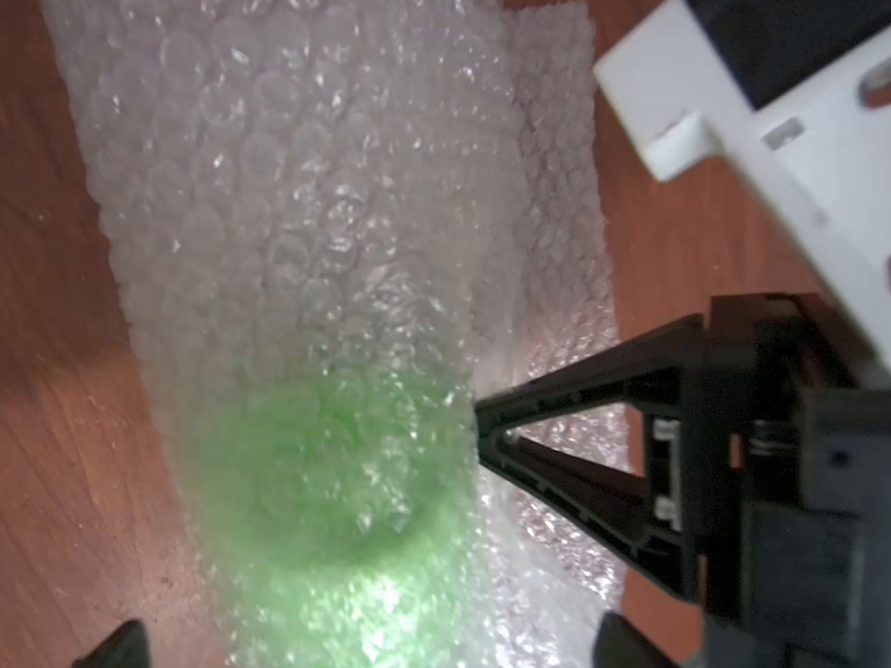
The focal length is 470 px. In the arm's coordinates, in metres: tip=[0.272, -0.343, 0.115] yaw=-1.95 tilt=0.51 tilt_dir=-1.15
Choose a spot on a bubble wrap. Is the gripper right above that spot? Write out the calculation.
Bubble wrap: at (304, 127)
Going straight down, the gripper lands at: (288, 468)
Gap right in the image ≈ -0.006 m, after correcting for the viewing angle (in raw pixels, the point is right of the landing spot)
Gap up in the image ≈ 0.099 m
Image right, in the arm's axes = (cos(yaw), sin(yaw)) = (cos(-1.95), sin(-1.95)) = (-0.370, -0.929)
Image up, in the arm's axes = (-sin(yaw), cos(yaw)) = (0.929, -0.370)
Move = gap right · image right + gap up · image up = -0.006 · (-0.370, -0.929) + 0.099 · (0.929, -0.370) = (0.094, -0.031) m
Goal = tip + move = (0.272, -0.343) + (0.094, -0.031) = (0.366, -0.374) m
Length of the move = √(0.094² + (-0.031)²) = 0.099 m
Lined up (within 0.02 m)? 0.099 ≥ 0.02, so no
